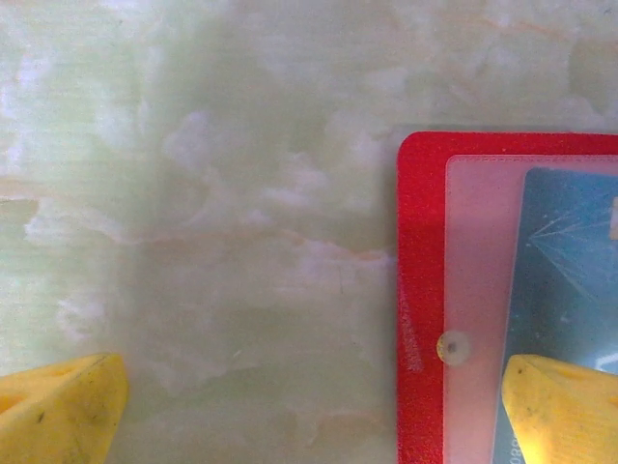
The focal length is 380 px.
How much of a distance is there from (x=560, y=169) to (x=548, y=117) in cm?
1.6

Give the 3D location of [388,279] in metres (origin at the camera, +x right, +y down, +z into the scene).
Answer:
(0.021, 0.013, 0.100)

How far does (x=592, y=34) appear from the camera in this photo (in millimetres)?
104

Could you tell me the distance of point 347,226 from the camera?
100 mm

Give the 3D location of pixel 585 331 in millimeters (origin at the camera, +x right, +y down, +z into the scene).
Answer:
(72, 26, 97)

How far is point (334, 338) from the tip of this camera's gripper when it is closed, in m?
0.007

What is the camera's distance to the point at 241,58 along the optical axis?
0.10 metres

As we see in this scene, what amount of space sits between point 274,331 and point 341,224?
1.28 inches

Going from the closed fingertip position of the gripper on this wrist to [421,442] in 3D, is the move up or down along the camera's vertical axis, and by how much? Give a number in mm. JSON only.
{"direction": "down", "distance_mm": 25}

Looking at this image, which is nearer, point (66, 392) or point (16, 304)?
point (66, 392)

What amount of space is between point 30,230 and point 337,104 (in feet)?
0.28

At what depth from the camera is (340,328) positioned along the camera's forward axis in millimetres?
99

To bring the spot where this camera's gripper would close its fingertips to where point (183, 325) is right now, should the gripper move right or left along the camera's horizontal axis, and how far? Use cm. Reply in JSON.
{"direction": "left", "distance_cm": 3.3}

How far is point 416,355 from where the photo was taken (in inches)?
3.87

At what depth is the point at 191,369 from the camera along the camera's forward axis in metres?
0.10

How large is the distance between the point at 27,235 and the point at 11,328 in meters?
0.02

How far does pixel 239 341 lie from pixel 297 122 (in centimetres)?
5.9

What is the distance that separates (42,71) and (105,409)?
86 millimetres

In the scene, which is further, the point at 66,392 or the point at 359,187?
the point at 359,187

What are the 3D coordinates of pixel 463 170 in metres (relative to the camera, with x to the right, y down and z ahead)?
(0.040, -0.016, 0.097)

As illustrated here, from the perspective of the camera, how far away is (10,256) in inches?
3.77

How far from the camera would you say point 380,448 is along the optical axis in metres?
0.10

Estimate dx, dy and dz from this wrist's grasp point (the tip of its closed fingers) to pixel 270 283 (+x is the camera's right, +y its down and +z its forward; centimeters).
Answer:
(-1.1, -1.6, 0.3)

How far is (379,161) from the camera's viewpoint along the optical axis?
10.1cm

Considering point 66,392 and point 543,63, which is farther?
point 543,63
